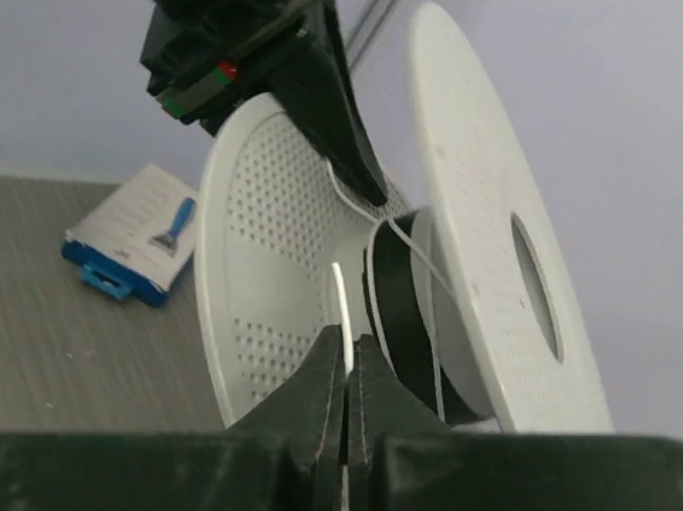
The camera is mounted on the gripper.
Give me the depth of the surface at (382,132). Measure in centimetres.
~79.7 centimetres

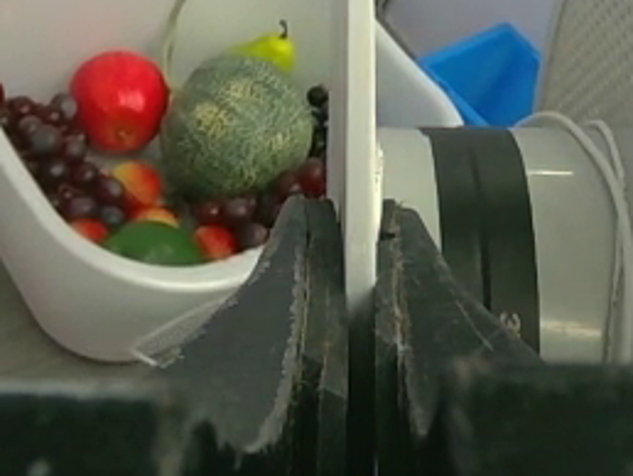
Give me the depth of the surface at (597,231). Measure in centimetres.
~16.6 centimetres

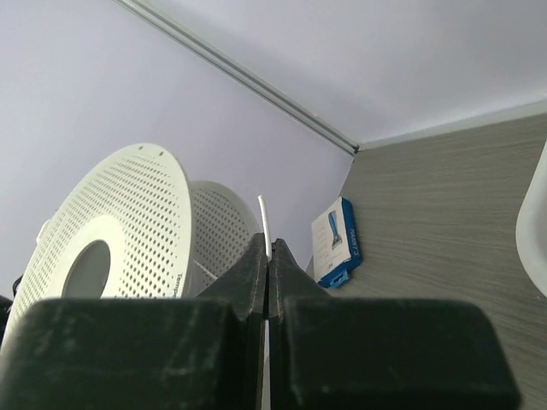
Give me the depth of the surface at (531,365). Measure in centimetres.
~35.7 centimetres

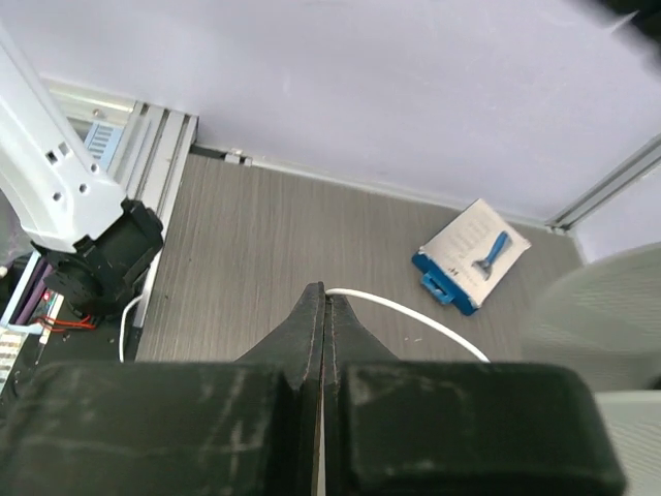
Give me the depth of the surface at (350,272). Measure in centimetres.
~55.7 centimetres

